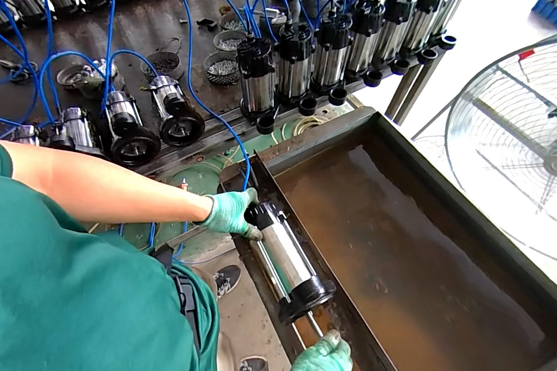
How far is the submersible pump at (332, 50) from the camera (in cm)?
82.5
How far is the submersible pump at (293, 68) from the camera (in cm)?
79.9
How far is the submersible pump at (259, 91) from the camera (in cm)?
75.9
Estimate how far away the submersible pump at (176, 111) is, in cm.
79.4
